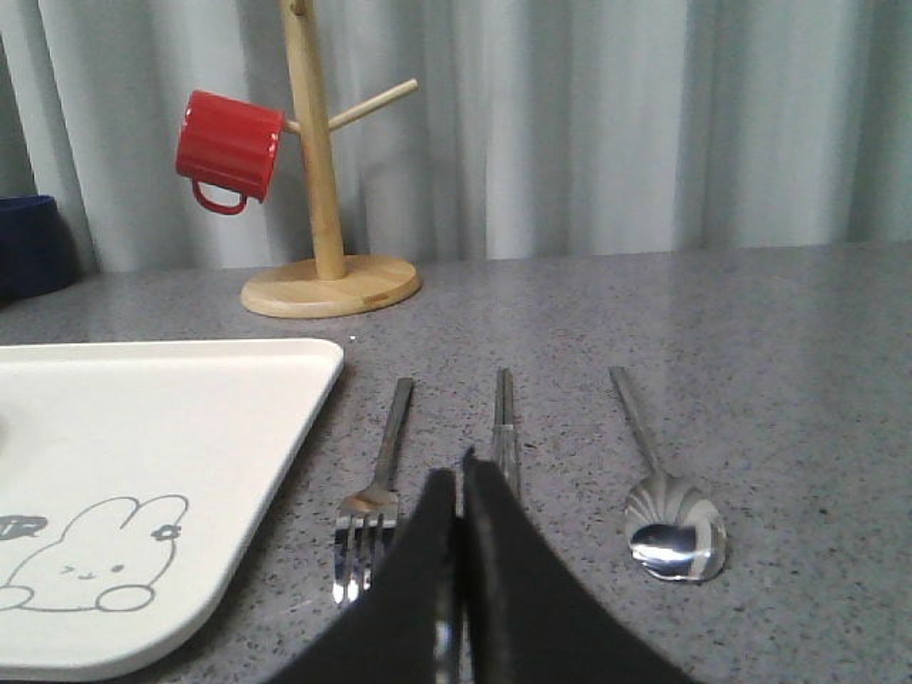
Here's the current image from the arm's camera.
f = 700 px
The spoon at (676, 530): lateral and vertical shift needed to align the TCP? Use inches.
Go 3.1 inches to the right and 3.6 inches down.

How far does the arm still need to advance before the fingertips are even with the tray at (147, 452)? Use inches.
About 8.2 inches, forward only.

Given the gripper's current pointing direction, how far ahead of the fingertips is the spoon at (676, 530)? Use inches.
4.8 inches from the fingertips.

Left/right offset of the tray at (147, 452) with respect to the end effector? Use inches.
It comes to 6.1 inches to the left.

